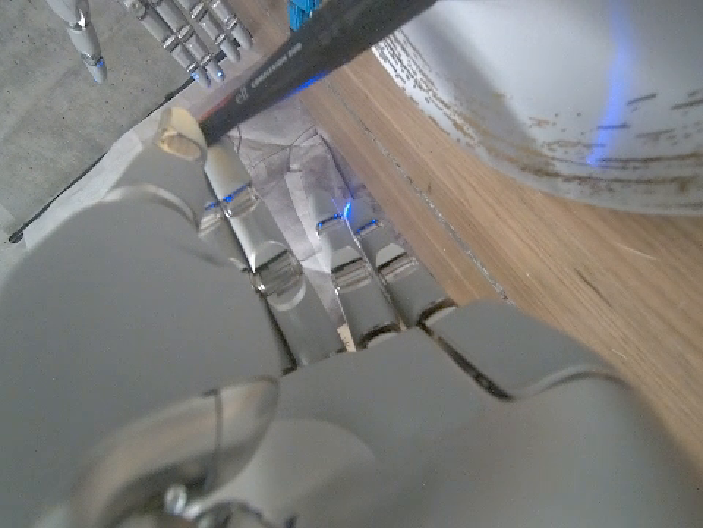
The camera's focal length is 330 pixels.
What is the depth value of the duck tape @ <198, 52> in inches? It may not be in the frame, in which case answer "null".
null
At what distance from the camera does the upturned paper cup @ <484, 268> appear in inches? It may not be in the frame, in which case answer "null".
null
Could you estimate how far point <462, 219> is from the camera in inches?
Roughly 11.5 inches.
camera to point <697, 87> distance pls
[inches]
The camera is 3.3 inches from point <697, 87>.
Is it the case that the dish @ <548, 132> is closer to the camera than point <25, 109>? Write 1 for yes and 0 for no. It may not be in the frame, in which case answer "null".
1
